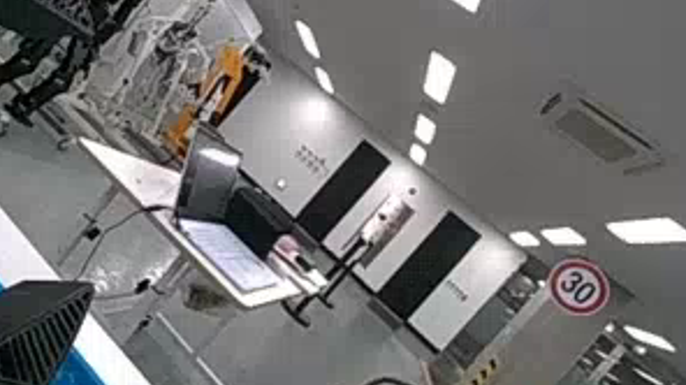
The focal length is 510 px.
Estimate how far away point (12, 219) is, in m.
2.260
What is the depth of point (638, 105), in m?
3.211
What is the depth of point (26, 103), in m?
3.311
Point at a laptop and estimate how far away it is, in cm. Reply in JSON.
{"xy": [209, 179], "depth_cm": 133.9}
